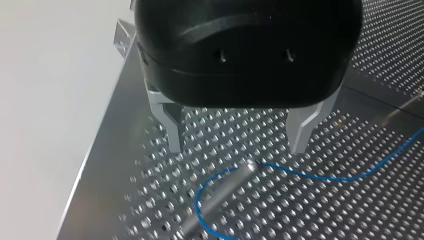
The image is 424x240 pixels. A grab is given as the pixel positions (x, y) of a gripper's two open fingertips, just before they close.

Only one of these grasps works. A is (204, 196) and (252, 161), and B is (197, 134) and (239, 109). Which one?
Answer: A

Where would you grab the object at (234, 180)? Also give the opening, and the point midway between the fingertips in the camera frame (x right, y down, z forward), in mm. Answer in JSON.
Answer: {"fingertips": [[221, 167], [247, 197]], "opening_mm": 27, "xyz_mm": [13, 37, 210]}

